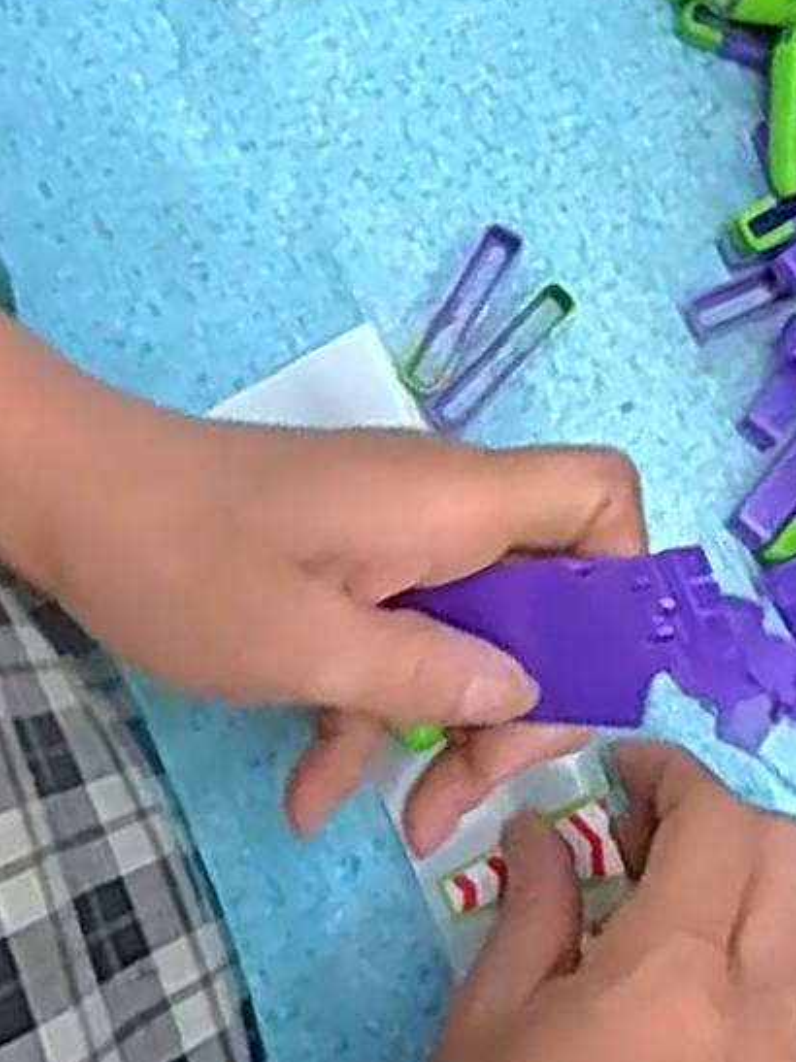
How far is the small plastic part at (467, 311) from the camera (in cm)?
39.0
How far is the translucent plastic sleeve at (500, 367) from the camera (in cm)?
38.7
